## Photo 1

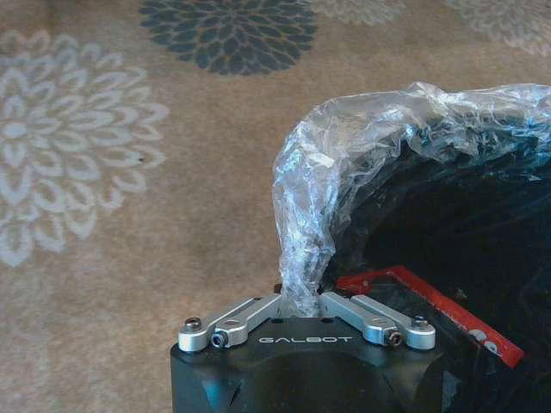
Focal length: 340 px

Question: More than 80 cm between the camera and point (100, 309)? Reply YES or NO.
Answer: NO

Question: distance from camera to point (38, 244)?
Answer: ~45.2 cm

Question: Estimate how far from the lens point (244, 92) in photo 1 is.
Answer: ~63.9 cm

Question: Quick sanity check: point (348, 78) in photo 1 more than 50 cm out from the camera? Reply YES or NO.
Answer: YES

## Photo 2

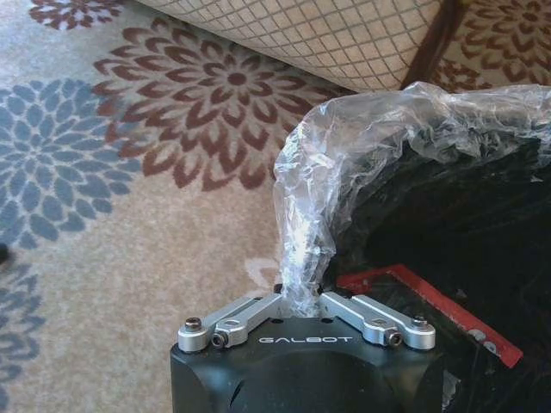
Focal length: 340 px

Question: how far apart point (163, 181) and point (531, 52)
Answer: ~93.1 cm

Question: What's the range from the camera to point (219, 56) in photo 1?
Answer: ~67.1 cm

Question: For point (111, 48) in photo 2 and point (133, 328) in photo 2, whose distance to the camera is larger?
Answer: point (111, 48) in photo 2

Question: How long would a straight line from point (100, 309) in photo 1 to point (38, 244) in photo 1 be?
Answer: ~12.7 cm

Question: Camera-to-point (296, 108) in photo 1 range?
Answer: ~64.3 cm

